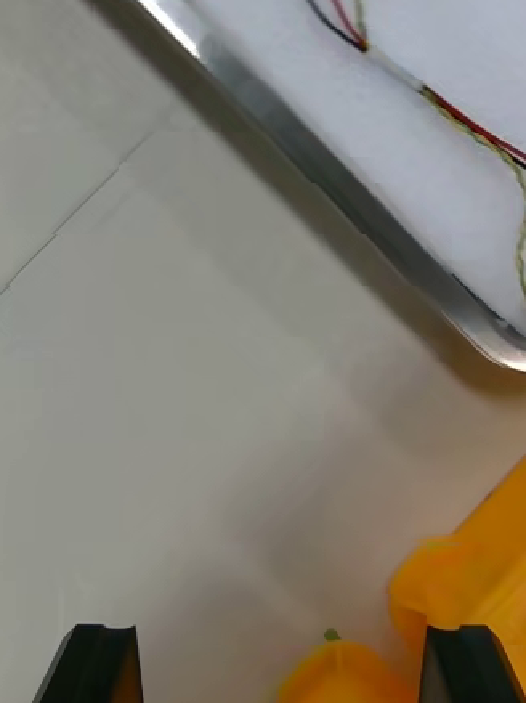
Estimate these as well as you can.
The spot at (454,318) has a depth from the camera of twenty-five centimetres.
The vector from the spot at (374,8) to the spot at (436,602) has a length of twenty-three centimetres.
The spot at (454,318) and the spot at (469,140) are seven centimetres apart.
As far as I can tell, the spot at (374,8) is twenty-four centimetres from the camera.
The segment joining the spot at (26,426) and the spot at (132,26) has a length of fifteen centimetres.
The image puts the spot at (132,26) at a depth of twenty-three centimetres.
